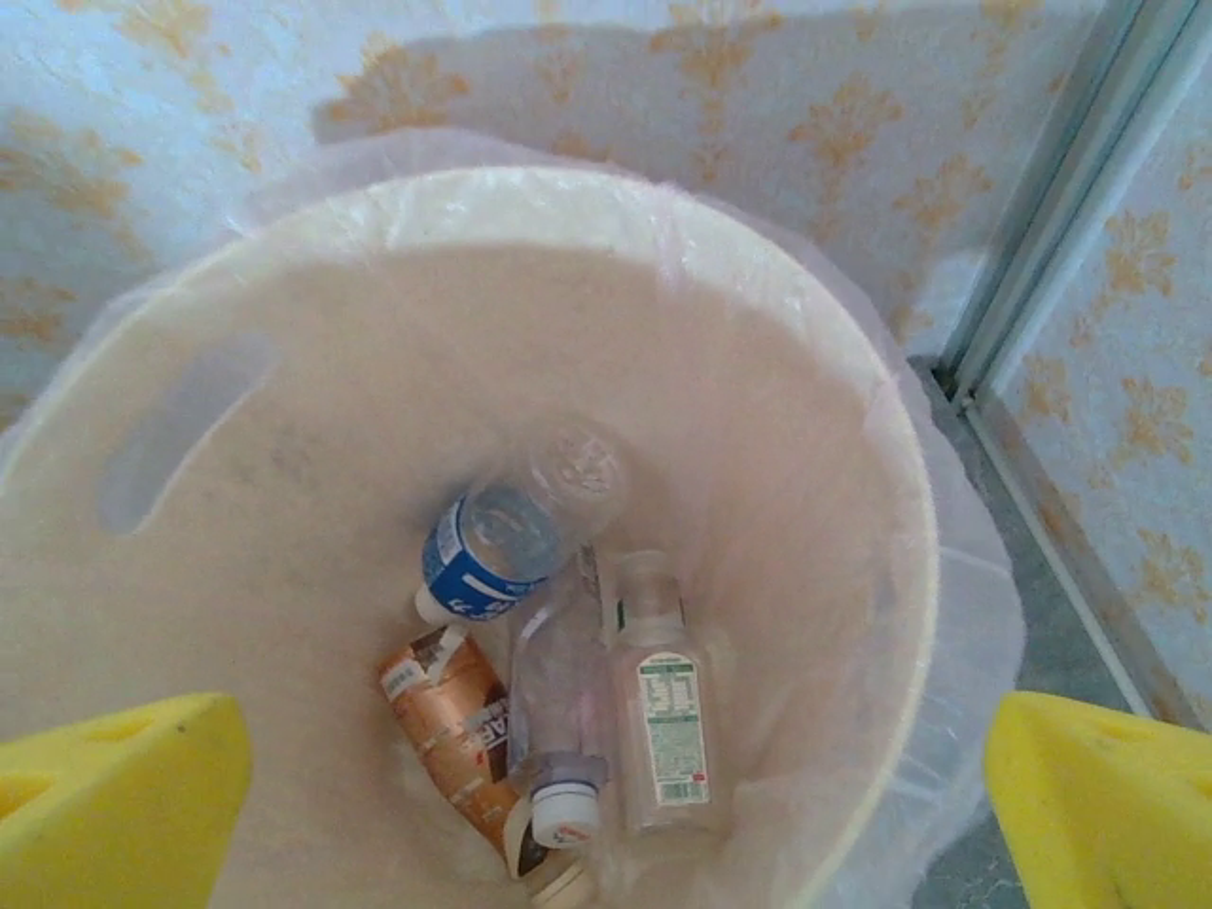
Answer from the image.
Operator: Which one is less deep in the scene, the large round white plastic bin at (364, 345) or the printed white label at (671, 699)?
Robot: The nearer one is the large round white plastic bin.
